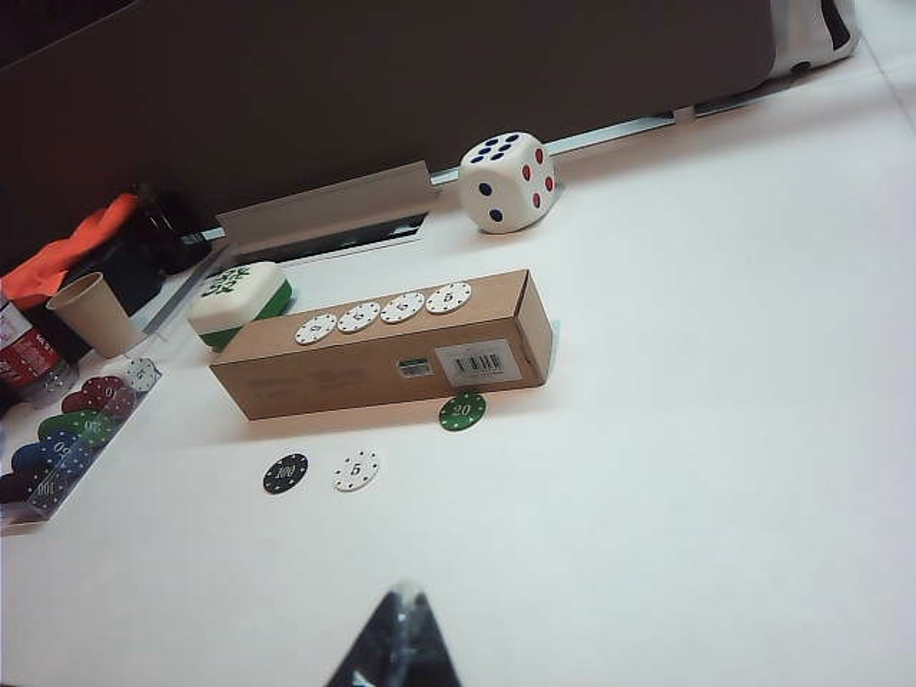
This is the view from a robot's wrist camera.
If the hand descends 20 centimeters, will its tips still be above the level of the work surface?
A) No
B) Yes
B
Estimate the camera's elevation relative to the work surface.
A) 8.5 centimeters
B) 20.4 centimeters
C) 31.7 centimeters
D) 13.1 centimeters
C
